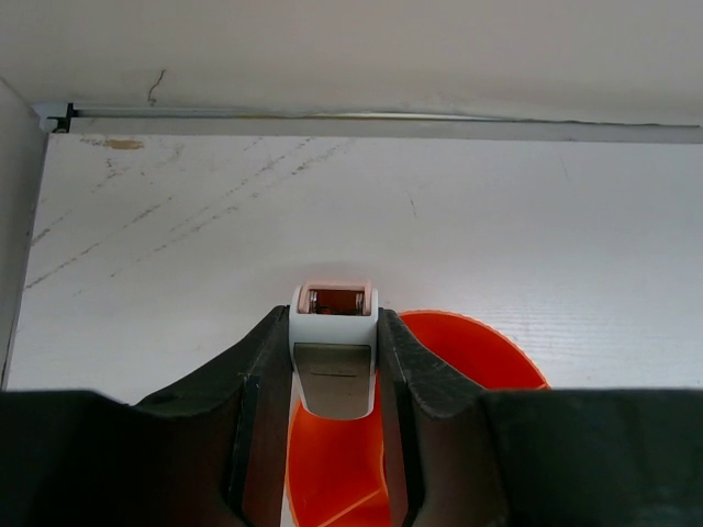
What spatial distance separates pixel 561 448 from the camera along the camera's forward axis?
0.031 meters

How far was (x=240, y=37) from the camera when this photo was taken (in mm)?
308

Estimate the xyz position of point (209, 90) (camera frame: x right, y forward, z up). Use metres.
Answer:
(-0.123, 0.360, 0.151)

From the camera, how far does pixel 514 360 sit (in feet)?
0.766

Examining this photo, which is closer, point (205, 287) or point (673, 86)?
point (205, 287)

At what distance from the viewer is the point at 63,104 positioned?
36.7 centimetres

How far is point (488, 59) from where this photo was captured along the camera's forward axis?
337mm

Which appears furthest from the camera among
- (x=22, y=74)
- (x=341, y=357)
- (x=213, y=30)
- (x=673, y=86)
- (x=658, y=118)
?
(x=658, y=118)

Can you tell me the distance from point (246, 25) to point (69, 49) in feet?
0.442

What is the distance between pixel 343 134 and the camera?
14.85 inches

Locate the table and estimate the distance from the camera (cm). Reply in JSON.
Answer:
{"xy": [528, 209], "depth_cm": 36.7}

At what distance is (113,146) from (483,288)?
32.0 cm

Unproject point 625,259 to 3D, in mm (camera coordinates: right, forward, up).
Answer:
(231, 363, 8)

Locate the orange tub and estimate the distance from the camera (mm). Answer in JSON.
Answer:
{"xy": [471, 357], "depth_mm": 245}

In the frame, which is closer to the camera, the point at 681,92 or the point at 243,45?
the point at 243,45

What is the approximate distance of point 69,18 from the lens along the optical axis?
28.6 cm

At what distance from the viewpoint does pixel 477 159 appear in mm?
377

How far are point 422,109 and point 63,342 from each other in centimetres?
34.5

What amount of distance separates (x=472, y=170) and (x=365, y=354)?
31.0 centimetres
